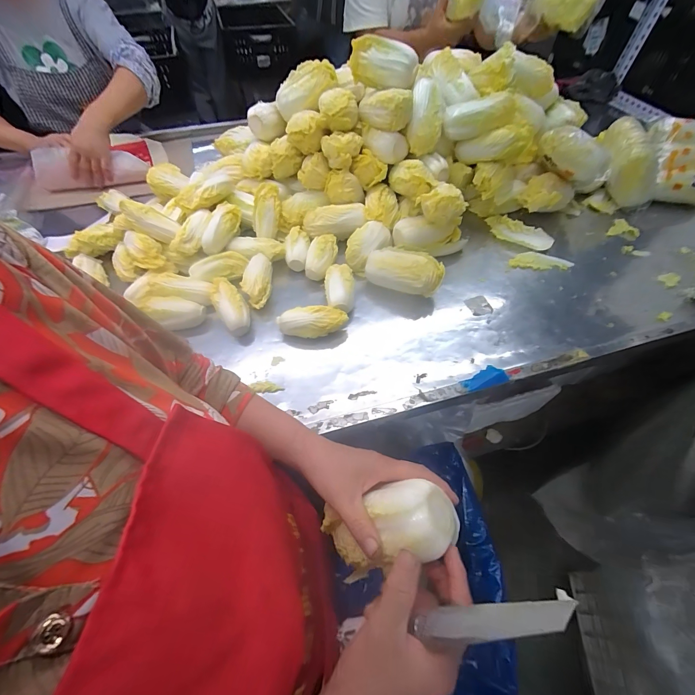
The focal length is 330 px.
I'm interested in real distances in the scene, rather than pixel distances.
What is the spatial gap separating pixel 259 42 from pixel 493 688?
2555mm

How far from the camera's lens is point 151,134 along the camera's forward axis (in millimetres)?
1011

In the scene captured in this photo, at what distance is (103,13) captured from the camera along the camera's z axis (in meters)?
0.862

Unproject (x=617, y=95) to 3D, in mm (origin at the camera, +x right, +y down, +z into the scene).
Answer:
(875, -817, 1068)

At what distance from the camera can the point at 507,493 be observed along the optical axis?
1156mm

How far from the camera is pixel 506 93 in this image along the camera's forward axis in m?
0.631

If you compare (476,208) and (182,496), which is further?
(476,208)

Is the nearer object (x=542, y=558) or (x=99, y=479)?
(x=99, y=479)

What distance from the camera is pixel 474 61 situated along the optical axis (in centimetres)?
72.7

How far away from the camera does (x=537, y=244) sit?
69.9cm

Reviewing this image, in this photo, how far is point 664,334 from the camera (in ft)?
1.766

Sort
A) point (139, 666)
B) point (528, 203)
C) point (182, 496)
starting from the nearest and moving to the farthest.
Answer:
point (139, 666), point (182, 496), point (528, 203)

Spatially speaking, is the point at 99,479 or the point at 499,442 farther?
the point at 499,442

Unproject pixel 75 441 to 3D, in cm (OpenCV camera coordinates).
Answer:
(-13.3, 4.6, 16.1)

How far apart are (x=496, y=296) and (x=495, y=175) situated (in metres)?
0.260

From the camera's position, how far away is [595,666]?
83.0 cm

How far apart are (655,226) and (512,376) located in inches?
26.00

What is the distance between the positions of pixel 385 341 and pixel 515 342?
0.222 m

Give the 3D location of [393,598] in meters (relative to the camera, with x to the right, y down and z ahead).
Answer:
(0.033, 0.183, 0.240)

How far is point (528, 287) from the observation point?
0.646m

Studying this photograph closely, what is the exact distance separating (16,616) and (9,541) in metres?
0.027

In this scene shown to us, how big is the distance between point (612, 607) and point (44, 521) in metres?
1.280

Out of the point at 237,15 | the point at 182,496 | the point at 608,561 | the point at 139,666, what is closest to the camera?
the point at 139,666
